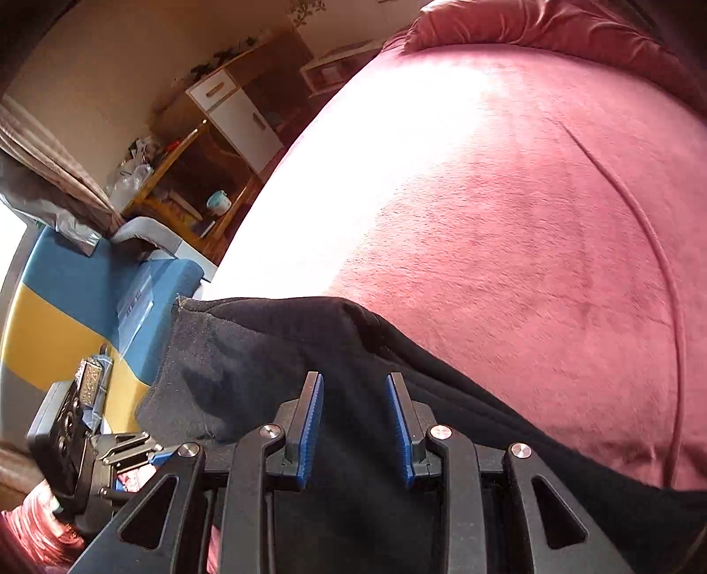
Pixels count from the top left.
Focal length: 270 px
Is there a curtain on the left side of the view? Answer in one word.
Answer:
Yes
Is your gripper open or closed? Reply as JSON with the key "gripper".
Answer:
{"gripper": "open"}
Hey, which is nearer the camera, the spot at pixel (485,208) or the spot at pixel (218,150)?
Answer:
spot at pixel (485,208)
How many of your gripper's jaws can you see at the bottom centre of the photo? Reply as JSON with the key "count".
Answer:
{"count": 2}
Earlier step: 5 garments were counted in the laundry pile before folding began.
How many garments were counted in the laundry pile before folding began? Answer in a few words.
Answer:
5 garments
